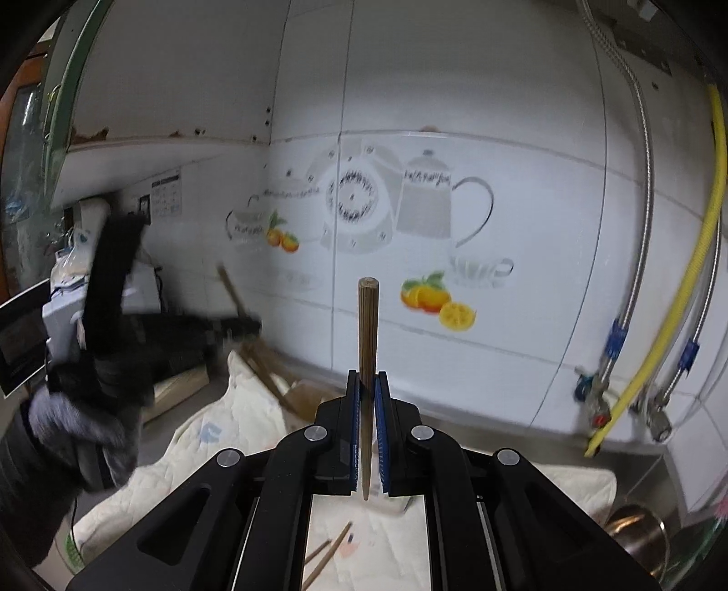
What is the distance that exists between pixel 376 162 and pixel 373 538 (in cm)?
48.5

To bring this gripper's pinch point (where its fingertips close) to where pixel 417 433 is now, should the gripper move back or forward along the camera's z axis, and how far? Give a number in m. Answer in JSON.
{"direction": "back", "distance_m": 0.053}

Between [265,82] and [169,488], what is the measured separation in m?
0.635

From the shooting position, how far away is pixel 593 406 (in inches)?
9.14

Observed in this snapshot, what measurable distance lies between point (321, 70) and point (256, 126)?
0.125 metres

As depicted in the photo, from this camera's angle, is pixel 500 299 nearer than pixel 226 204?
Yes

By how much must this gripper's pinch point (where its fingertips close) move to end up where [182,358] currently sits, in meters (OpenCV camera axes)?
(-0.108, -0.007, 0.011)

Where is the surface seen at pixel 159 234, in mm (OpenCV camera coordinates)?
(-531, -195, 571)

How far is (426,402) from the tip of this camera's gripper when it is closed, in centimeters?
29.8

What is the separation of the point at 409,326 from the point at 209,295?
0.434 meters

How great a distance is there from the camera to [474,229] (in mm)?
290

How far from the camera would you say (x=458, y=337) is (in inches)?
13.53

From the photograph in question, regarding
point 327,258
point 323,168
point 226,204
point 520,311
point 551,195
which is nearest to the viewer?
point 551,195

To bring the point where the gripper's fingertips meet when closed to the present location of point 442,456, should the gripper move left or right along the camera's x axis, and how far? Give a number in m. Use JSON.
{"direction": "right", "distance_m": 0.020}

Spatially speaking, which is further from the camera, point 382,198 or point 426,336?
point 426,336

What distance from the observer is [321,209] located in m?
0.362

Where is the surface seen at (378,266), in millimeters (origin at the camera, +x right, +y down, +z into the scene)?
(19, -55, 358)

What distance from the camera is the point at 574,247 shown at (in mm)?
244

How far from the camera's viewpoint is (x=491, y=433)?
340 millimetres

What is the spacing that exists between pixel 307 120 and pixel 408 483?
0.412 m

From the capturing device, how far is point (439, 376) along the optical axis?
1.228 ft

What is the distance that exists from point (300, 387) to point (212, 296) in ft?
1.051

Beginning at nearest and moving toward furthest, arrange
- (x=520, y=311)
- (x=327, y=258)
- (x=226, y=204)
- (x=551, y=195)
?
(x=551, y=195) < (x=520, y=311) < (x=327, y=258) < (x=226, y=204)

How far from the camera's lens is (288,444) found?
2.86 inches

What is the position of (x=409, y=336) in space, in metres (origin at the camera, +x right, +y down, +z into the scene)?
(0.062, 0.036, 0.373)

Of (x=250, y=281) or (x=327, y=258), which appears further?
(x=250, y=281)

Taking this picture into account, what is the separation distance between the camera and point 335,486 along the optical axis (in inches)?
2.54
